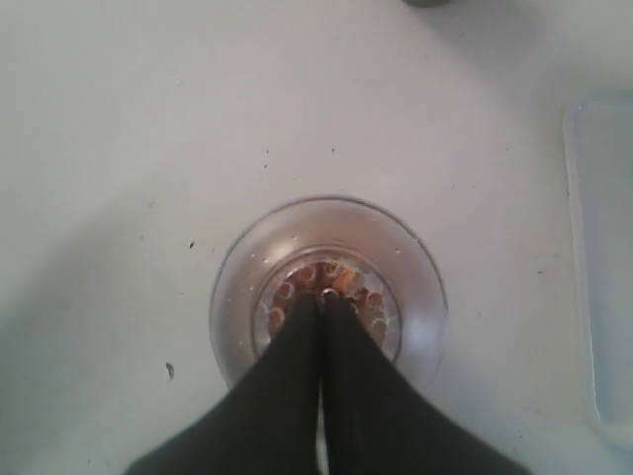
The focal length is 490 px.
depth of point (335, 75) Approx. 34.5 centimeters.
Point (214, 220) is how far from the camera? Approx. 33.0 centimeters.
Range to point (599, 275)? Approx. 31.8 centimeters.
distance from camera to point (67, 405)? Approx. 31.3 centimeters.
Where along the depth axis is point (619, 274), counting from the camera? Approx. 31.7 centimeters.
how far is point (599, 275) from point (335, 75) in real life Approx. 22.0 centimeters.
Using depth, how far is point (214, 220) from point (26, 47)? Approx. 18.8 centimeters.
